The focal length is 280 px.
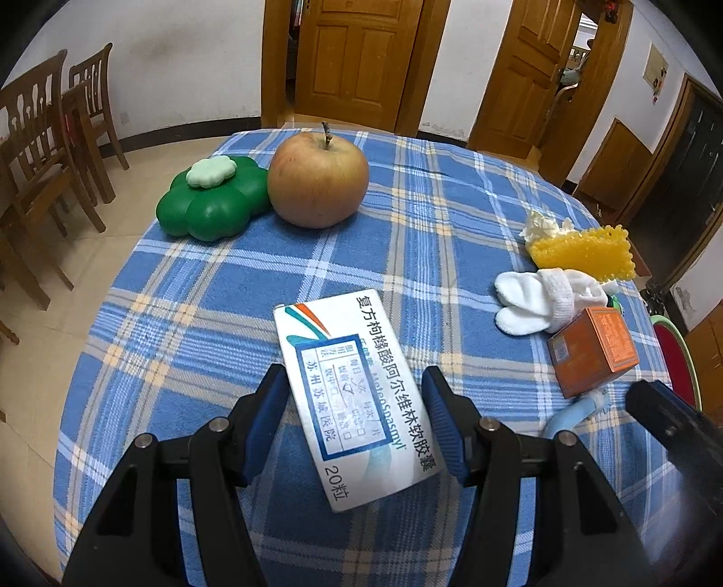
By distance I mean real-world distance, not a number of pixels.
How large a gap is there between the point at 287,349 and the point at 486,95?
1917mm

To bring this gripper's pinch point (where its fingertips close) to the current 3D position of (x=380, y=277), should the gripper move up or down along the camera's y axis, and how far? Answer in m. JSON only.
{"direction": "up", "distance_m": 0.048}

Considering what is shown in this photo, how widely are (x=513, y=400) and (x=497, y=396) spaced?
0.46 inches

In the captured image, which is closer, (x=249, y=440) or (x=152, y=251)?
(x=249, y=440)

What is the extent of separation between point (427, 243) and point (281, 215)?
0.346 ft

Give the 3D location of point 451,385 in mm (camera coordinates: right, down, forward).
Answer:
(49, 45, 134)

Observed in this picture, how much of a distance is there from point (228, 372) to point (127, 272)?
0.115 meters

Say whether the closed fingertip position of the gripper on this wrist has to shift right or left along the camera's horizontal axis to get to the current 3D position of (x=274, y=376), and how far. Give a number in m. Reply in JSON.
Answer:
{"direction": "left", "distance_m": 0.033}

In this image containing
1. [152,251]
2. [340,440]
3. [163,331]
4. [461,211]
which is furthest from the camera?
[461,211]

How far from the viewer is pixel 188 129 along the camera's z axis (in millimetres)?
1353

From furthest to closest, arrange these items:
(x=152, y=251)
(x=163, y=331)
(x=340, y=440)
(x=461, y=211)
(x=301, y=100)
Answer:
(x=301, y=100) > (x=461, y=211) > (x=152, y=251) > (x=163, y=331) > (x=340, y=440)

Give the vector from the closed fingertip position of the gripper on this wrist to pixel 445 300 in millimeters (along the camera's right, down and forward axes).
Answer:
(55, -34, 37)

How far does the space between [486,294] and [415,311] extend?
0.192ft

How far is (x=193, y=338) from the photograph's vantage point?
0.129m

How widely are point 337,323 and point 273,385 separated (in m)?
0.038

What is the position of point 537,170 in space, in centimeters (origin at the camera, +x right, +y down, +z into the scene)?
(162.2, -116.0, 192.4)

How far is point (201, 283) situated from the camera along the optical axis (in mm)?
150

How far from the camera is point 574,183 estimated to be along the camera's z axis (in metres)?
1.692

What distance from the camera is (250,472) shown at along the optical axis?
0.065 m

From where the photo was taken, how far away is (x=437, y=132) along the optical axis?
4.979 feet

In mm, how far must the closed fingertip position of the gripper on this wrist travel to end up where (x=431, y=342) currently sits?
46

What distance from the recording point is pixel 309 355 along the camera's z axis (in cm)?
10.9

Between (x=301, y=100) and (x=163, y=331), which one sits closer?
(x=163, y=331)

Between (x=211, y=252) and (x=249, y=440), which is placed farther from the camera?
(x=211, y=252)

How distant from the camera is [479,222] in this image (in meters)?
0.224

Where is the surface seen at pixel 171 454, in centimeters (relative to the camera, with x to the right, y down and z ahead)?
(-5.7, 4.7, 6.0)

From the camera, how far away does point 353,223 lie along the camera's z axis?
0.197 meters
